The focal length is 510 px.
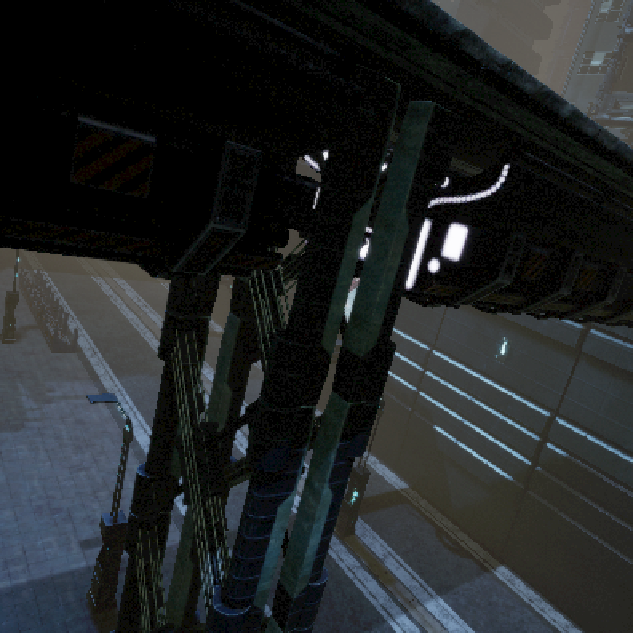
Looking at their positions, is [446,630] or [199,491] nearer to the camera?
[199,491]

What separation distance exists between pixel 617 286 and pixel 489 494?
13697mm

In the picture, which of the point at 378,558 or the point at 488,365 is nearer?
the point at 378,558

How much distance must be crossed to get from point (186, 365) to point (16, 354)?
22.5 m

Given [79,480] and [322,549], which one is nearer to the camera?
[322,549]

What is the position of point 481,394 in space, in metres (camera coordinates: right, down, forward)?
(6.34, 2.97, 18.54)

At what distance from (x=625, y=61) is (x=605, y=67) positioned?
1273 mm

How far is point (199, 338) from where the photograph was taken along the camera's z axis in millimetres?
7073

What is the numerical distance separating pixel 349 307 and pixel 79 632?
16.6 metres

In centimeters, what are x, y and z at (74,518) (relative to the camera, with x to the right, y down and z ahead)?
(-690, 598, 1602)

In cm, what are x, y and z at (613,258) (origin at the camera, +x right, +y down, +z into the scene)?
(450, -88, 718)

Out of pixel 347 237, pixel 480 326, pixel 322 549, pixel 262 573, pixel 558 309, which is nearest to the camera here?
pixel 347 237

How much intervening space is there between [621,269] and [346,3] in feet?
18.2

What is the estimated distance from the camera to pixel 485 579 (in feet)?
54.1

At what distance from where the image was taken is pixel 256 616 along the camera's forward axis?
560cm

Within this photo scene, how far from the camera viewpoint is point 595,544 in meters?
14.6

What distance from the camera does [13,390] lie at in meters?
22.5

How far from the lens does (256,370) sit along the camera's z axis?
100ft

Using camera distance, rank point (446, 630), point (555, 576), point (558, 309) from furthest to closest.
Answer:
1. point (555, 576)
2. point (446, 630)
3. point (558, 309)

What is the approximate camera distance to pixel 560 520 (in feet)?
51.4

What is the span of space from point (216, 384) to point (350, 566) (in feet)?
36.6

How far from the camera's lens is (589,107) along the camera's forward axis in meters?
30.0

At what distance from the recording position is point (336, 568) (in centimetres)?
1583
